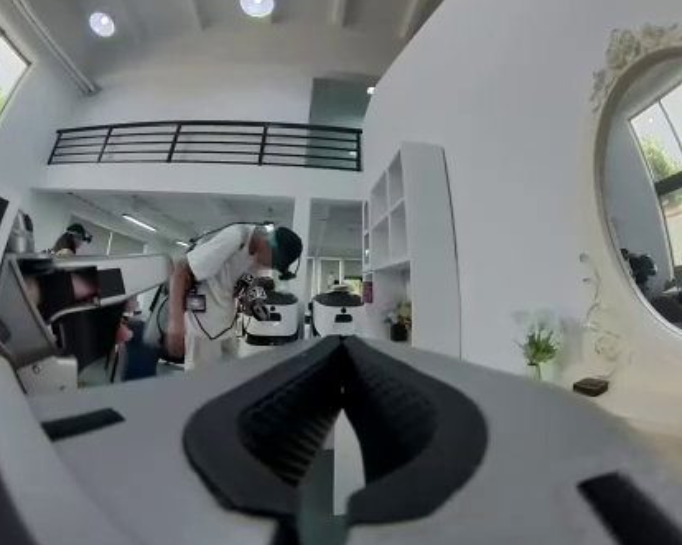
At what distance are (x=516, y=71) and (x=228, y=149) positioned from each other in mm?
3907

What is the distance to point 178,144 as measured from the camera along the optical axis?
127.76 inches

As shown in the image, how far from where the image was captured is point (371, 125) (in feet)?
9.484

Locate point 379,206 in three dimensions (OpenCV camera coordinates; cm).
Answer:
(28.6, -47.5, 174.6)

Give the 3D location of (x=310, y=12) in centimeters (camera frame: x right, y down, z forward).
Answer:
(-62.3, -497.7, 313.4)

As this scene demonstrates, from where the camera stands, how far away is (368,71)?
12.154 feet

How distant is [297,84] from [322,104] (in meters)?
0.598

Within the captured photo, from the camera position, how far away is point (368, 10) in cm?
307.8

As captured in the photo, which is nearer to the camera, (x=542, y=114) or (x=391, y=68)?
(x=542, y=114)

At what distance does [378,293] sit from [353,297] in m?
0.688

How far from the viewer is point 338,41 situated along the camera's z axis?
141.95 inches

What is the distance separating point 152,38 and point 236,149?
148.99 inches

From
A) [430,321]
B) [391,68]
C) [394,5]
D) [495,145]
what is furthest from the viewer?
[394,5]

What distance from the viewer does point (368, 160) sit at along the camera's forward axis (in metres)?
3.098

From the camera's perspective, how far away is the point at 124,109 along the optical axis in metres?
3.088

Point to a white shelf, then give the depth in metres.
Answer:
(414, 247), 1.130 metres

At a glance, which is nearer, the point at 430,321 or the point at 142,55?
the point at 430,321

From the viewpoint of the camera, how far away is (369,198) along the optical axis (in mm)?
1881
